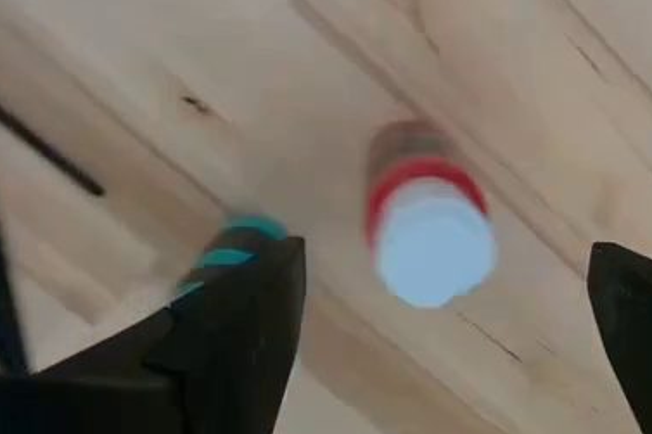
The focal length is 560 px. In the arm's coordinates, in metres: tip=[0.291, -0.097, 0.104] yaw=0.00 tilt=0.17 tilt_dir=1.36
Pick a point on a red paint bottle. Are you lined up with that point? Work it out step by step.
Red paint bottle: pixel (431, 223)
Spot straight below the gripper: (444, 237)
Error right in the image ≈ -0.003 m
Error up in the image ≈ 0.003 m
Image right, in the arm's axes = (cos(yaw), sin(yaw)) = (cos(0.00), sin(0.00)) = (1.000, 0.000)
Image up, in the arm's axes = (-sin(yaw), cos(yaw)) = (0.000, 1.000)
Move = error right × image right + error up × image up = -0.003 × (1.000, 0.000) + 0.003 × (0.000, 1.000) = (-0.003, 0.003) m
Goal = tip + move = (0.291, -0.097) + (-0.003, 0.003) = (0.288, -0.094) m
Distance to move = √((-0.003)² + 0.003²) = 0.004 m
Lined up (within 0.02 m)? 0.004 < 0.02, so yes
